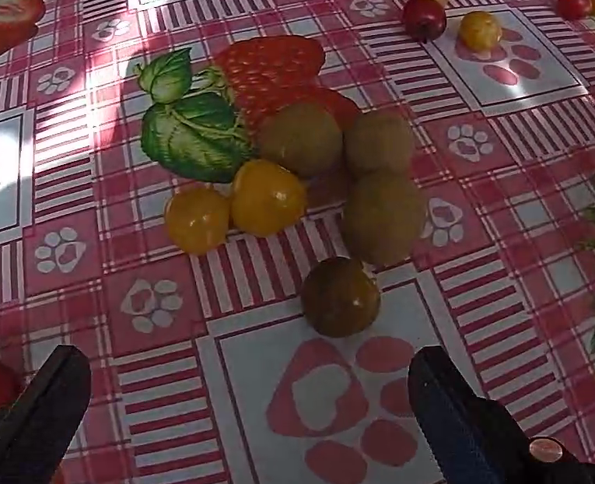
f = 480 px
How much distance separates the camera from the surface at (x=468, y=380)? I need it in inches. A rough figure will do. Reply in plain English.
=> Roughly 5 inches.
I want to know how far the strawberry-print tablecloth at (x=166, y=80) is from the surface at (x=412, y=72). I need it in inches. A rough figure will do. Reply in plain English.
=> About 4 inches, straight-line.
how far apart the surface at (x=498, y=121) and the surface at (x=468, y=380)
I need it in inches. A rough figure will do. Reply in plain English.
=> Approximately 4 inches.
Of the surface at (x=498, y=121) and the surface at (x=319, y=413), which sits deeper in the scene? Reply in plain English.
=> Looks like the surface at (x=498, y=121).
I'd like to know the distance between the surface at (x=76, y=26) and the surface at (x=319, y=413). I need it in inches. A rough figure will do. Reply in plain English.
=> I'd say 8 inches.
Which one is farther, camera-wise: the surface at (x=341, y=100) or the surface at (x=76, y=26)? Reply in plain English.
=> The surface at (x=76, y=26) is the more distant one.
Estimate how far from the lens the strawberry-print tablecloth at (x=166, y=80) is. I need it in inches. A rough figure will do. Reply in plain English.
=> The camera is 7 inches from the strawberry-print tablecloth at (x=166, y=80).
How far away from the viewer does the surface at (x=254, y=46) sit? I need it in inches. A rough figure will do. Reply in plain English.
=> Approximately 8 inches.
